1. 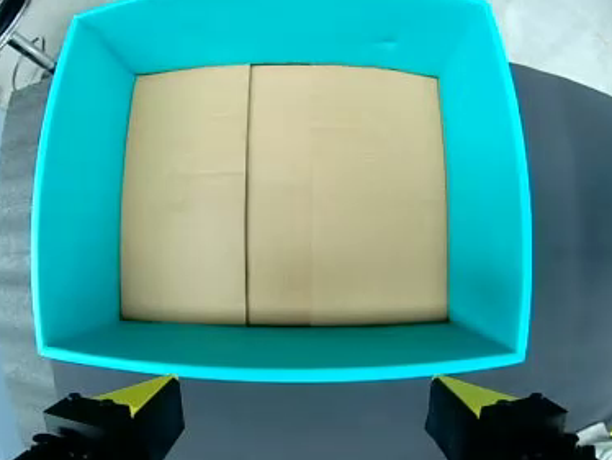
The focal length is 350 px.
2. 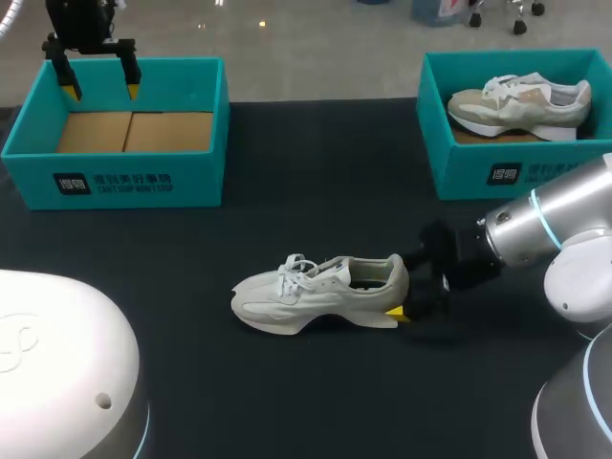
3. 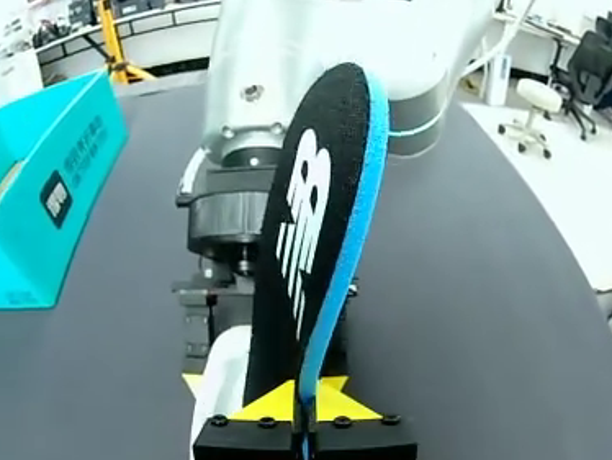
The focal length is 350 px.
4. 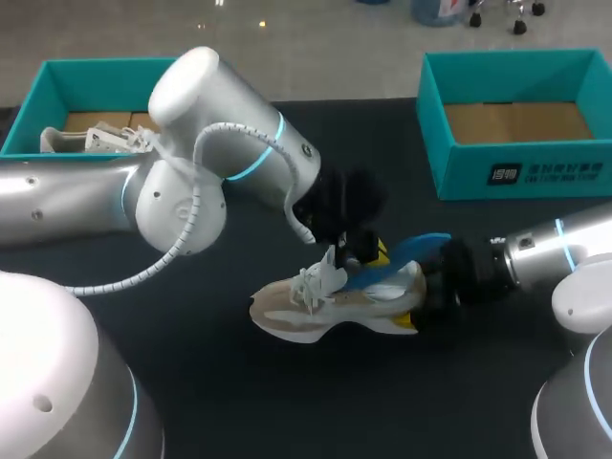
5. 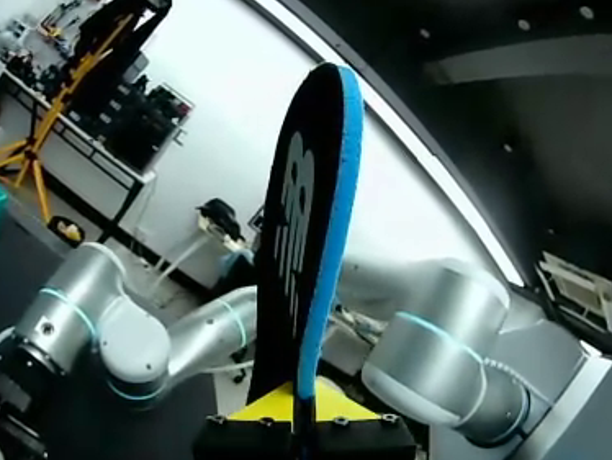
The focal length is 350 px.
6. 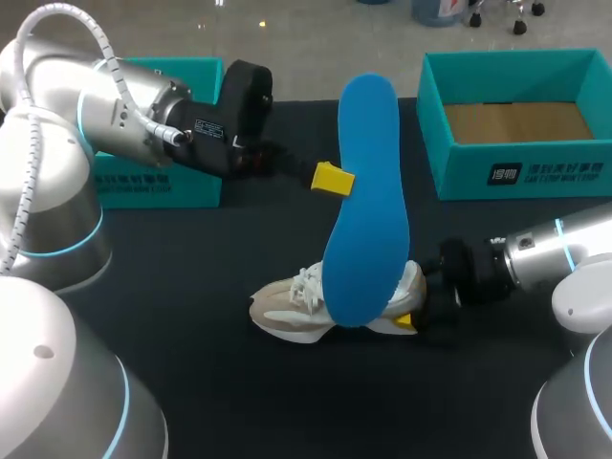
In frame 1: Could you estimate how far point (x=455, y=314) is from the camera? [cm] It's about 32.1cm away.
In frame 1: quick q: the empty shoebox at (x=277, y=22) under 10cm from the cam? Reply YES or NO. NO
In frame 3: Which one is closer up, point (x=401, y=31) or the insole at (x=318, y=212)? That's the insole at (x=318, y=212).
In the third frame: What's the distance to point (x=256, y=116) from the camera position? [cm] It's roughly 22.7cm from the lens.
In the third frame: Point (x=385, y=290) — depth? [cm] Around 34.0cm.
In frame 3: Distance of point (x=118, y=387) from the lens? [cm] Depth: 26.1cm.
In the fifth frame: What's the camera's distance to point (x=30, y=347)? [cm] 29.4cm.
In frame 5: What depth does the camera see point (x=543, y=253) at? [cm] The camera is 319.3cm from point (x=543, y=253).
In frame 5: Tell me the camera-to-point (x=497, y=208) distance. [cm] Estimated at 357.6cm.
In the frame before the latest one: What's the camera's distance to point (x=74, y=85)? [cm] Point (x=74, y=85) sits about 187.4cm away.
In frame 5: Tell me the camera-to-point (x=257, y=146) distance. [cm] 303.6cm from the camera.
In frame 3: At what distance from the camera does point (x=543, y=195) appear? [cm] Close to 166.8cm.
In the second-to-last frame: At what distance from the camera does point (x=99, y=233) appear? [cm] 281.1cm.
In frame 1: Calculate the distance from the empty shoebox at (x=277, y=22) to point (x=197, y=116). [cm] Around 13.4cm, point to point.
